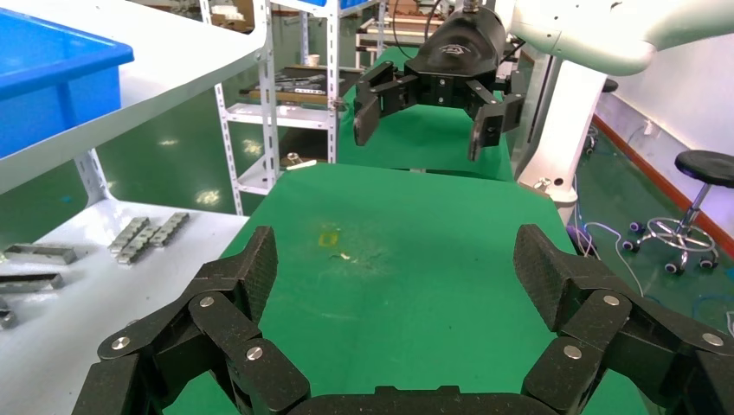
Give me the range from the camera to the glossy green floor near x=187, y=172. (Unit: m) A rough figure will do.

Judging by eye, the glossy green floor near x=187, y=172 is 2.4m from the camera.

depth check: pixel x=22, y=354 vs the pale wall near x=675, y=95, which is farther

From the camera's viewpoint, the farther of pixel x=22, y=354 and the pale wall near x=675, y=95 is the pale wall near x=675, y=95.

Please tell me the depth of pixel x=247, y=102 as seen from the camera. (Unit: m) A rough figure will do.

From the lens, pixel x=247, y=102 is about 1.6m away.

